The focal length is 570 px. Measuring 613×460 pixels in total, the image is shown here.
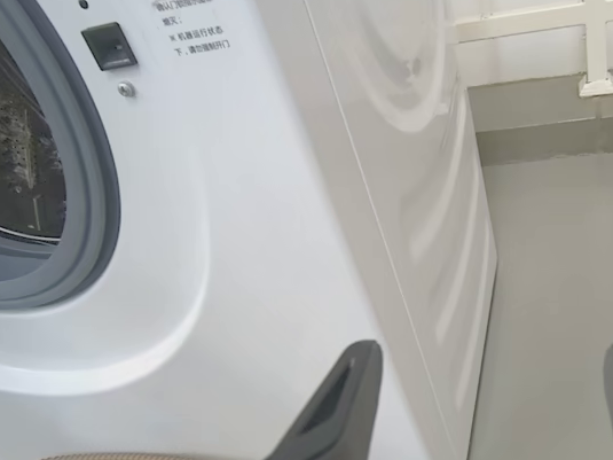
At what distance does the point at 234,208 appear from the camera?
1.131ft

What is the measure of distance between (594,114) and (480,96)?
254mm

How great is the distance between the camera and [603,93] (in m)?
0.977

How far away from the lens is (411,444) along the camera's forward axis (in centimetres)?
42.7

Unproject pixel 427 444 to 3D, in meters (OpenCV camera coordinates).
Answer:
(0.093, 0.171, 0.433)

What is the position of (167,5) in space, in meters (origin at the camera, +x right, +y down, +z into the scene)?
(-0.060, -0.101, 0.290)

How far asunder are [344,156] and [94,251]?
0.192 metres

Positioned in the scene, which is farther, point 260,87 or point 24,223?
point 24,223

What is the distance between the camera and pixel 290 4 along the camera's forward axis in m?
0.301

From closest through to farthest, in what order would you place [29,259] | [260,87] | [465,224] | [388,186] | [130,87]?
[260,87] → [130,87] → [388,186] → [29,259] → [465,224]

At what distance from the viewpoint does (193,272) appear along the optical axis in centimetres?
39.7

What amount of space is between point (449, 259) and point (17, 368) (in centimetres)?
38.5

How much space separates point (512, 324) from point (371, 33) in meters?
0.440

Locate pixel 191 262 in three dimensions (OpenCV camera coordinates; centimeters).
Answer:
(-6.9, 2.2, 39.4)

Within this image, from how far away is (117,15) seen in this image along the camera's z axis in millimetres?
321

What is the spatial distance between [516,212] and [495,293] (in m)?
0.210

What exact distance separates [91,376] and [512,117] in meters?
0.823

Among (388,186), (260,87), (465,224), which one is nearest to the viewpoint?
(260,87)

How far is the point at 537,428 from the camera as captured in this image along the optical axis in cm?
54.0

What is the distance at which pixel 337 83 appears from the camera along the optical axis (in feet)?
1.112

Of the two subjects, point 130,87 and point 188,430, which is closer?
point 130,87

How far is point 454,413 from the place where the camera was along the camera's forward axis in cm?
51.2

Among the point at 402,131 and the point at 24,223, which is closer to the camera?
the point at 402,131
